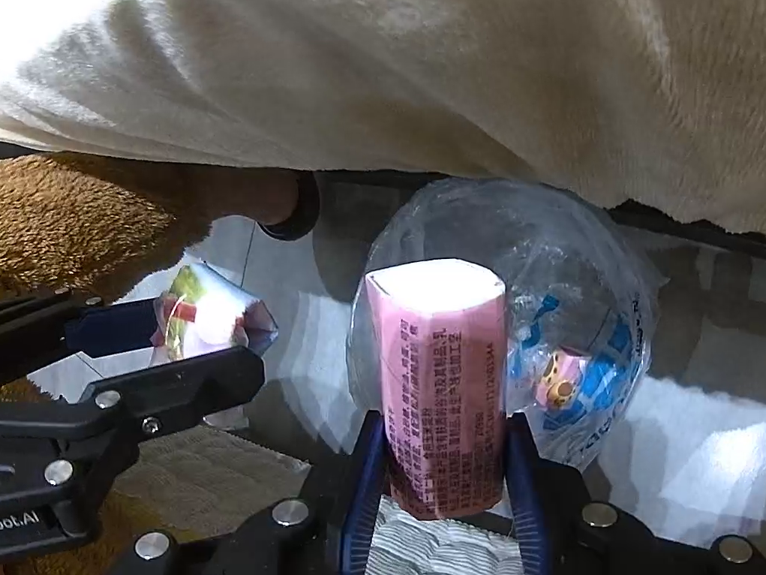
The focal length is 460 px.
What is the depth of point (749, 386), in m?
0.39
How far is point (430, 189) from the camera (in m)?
0.36
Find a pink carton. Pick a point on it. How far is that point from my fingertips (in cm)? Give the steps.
Where the fingertips would meet: at (445, 444), depth: about 12.9 cm
Pink carton: at (437, 390), depth: about 9.6 cm
Forward = object depth - fingertip depth = 9.6 - 12.9 = -3.3 cm
Right of the fingertips: about -0.2 cm
Down from the fingertips: about -2.1 cm
Total distance = sqrt(forward^2 + right^2 + down^2) = sqrt((-3.3)^2 + (-0.2)^2 + (-2.1)^2) = 3.9 cm
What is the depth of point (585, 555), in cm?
7.0
